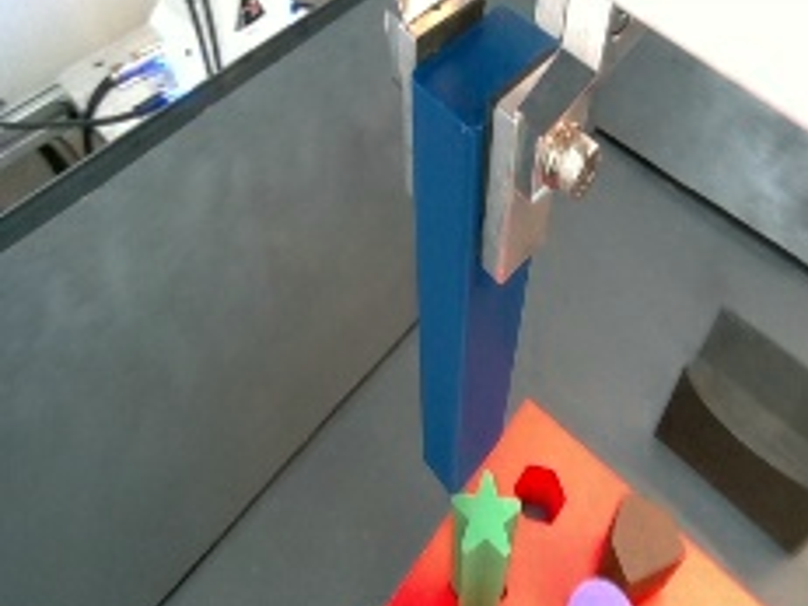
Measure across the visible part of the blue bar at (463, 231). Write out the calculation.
Physical span ~ 15.4 cm
Edge pixels: (435, 472), (489, 16)
Apparent span = sqrt((489 - 435)**2 + (472 - 16)**2) = 459 px
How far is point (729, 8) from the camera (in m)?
0.066
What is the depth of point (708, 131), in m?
0.584
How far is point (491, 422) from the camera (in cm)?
23.2
